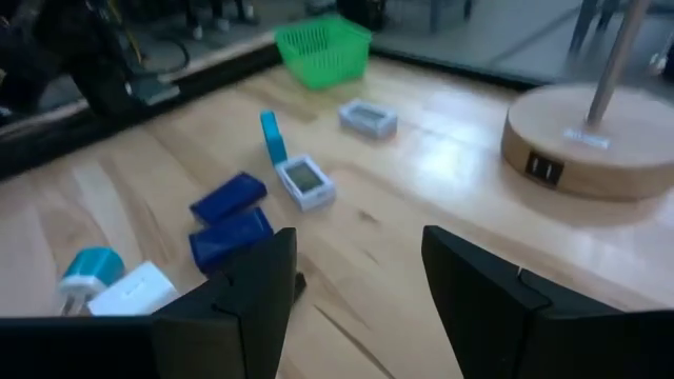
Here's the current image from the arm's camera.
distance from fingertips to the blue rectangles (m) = 0.22
